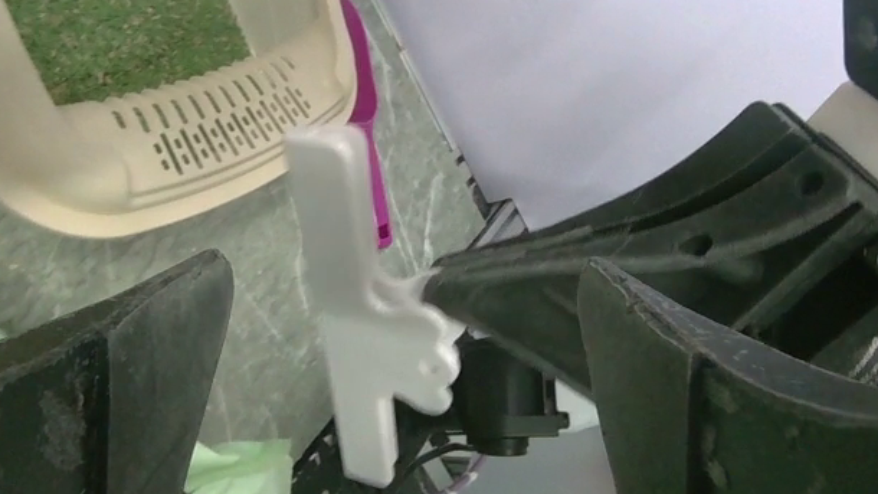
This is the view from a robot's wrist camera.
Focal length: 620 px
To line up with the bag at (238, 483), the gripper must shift left.
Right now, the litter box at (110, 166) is 21.8 cm from the gripper tips.
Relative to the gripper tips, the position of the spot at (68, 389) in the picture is lower.
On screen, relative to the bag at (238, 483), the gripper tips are higher.
